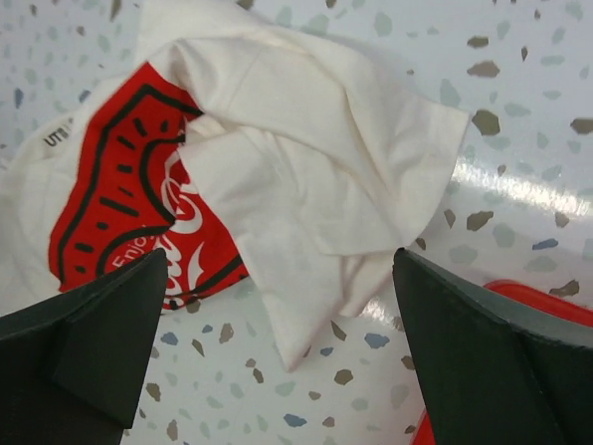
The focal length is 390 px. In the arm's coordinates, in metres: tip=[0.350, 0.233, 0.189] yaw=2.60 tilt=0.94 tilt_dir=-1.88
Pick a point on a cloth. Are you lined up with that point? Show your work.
Cloth: pixel (321, 163)
Spot straight below the gripper: (337, 243)
Offset right in the picture ≈ -0.009 m
Offset up in the picture ≈ 0.055 m
Picture right, in the arm's axes = (cos(yaw), sin(yaw)) = (cos(2.60), sin(2.60)) = (-0.857, 0.516)
Picture up, in the arm's axes = (-sin(yaw), cos(yaw)) = (-0.516, -0.857)
Move = offset right · picture right + offset up · picture up = -0.009 · (-0.857, 0.516) + 0.055 · (-0.516, -0.857) = (-0.021, -0.052) m
New position = tip + move = (0.350, 0.233) + (-0.021, -0.052) = (0.329, 0.181) m
Distance to move = √((-0.021)² + (-0.052)²) = 0.056 m
Lined up (within 0.02 m)? 0.056 ≥ 0.02, so no
